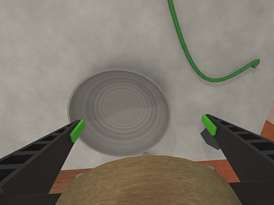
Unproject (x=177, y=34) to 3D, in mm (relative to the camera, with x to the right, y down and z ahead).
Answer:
(66, -107, 217)

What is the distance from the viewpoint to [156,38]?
0.223m

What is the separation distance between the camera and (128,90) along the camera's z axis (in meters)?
0.257

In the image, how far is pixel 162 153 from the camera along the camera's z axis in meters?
0.324

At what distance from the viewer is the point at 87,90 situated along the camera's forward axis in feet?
0.771

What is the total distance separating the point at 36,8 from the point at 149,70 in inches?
7.29

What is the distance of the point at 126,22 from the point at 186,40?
9.9cm

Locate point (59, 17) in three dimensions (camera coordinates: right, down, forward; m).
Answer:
(-0.113, -0.125, 0.215)

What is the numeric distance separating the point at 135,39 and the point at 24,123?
269mm

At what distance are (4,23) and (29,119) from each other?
0.163 metres

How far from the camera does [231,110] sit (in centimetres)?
27.5

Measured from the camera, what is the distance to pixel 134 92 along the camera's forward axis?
258mm

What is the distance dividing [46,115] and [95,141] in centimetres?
10.9

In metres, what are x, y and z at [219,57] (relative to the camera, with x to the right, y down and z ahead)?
(0.145, -0.079, 0.232)

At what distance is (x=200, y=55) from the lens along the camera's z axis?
23.2 centimetres

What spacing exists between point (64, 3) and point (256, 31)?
0.989 ft

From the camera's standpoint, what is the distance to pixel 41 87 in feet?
0.859

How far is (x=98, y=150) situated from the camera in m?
0.265
